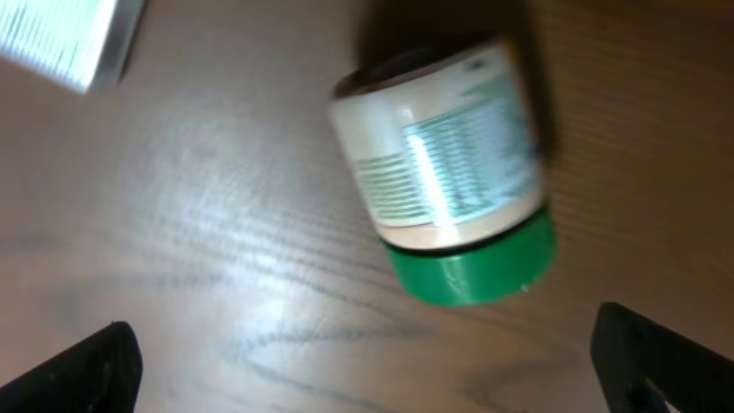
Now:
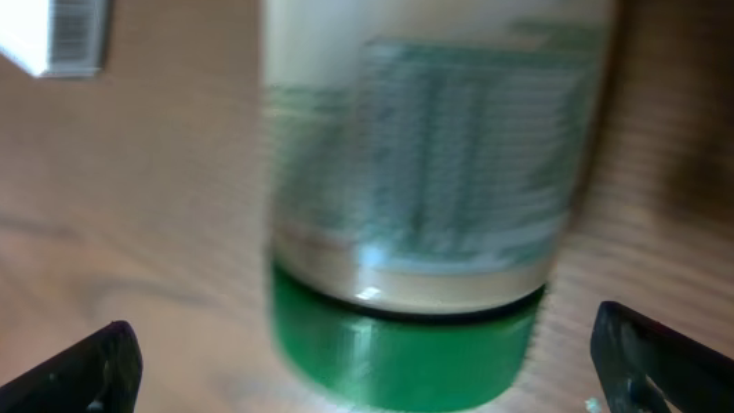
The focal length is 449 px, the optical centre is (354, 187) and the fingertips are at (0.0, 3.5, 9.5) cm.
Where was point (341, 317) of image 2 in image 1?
[441, 259]
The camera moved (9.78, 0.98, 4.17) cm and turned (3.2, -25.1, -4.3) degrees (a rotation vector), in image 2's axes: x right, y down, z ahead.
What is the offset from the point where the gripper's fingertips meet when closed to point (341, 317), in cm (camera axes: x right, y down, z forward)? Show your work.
In image 1: (441, 259)
Lens distortion: small
Corrected for the turn = (441, 259) rotated by (-3.2, 25.1, 4.3) degrees = (675, 320)
Shift in x = 675 - 341 = 334 px
Pixels from centre = 675 - 354 = 321 px
Depth = (focal length · move right - pixels from centre · move ahead) / shift = (449 · 9.78 - 321 · 4.17) / 334 = (4391.22 - 1338.57) / 334 = 3052.65 / 334 = 9.1 cm
Right of the camera = (x - centre x) · depth / focal length = (341 - 354) · 9.1 / 449 = -0.3 cm
Down from the camera = (y - centre y) · depth / focal length = (317 - 187) · 9.1 / 449 = 2.6 cm
Offset = (right, down, depth) - fingertips = (-0.3, 2.6, 9.1) - (0.0, 3.5, 9.5) = (-0.3, -0.9, -0.4) cm
If I closed now, would that point be between the fingertips? yes
